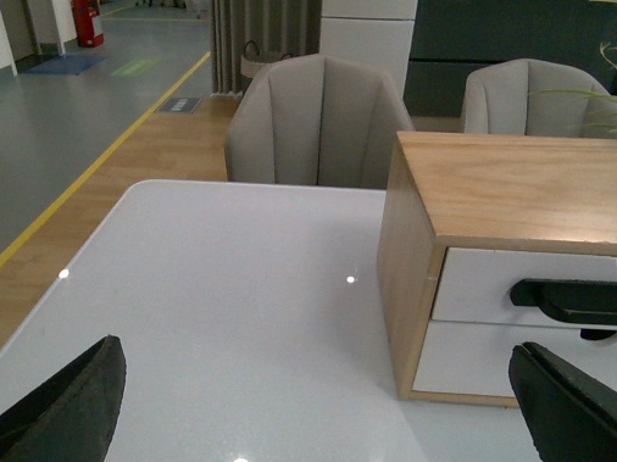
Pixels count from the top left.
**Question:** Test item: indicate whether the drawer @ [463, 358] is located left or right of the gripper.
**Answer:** right

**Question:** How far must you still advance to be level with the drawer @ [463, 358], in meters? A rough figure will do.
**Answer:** approx. 0.28 m

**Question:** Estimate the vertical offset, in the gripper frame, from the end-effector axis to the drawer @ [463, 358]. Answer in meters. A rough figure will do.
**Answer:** 0.25 m down

